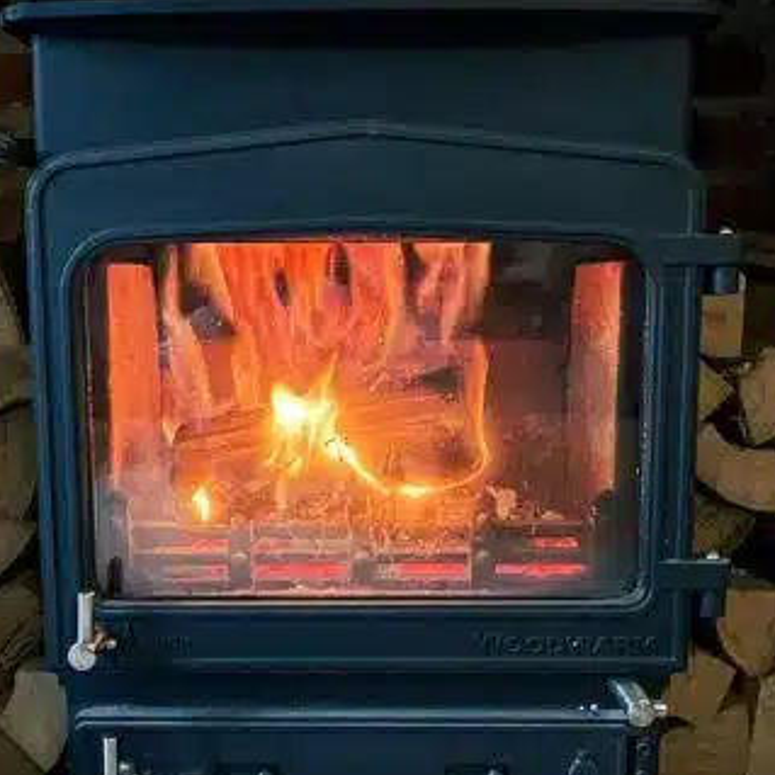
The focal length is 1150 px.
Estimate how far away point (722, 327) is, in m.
1.204
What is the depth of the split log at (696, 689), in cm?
122.8
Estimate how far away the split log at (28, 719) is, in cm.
122.9
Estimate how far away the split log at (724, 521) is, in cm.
124.3
